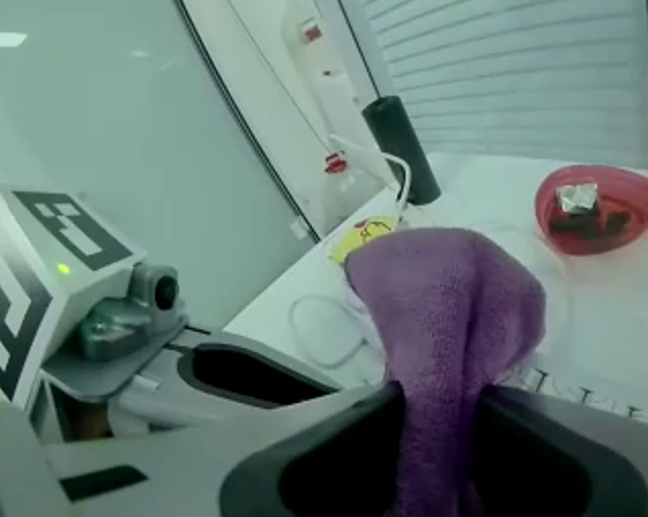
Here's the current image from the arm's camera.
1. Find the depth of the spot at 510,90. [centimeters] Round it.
27 cm or so.
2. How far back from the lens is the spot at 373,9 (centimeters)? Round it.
It's about 35 cm away.
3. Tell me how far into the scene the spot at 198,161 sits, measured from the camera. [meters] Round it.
1.25 m.
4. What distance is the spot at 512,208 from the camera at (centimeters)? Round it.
It's 24 cm away.
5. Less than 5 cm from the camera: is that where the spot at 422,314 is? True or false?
false
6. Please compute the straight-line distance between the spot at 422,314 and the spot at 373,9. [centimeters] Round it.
I get 45 cm.
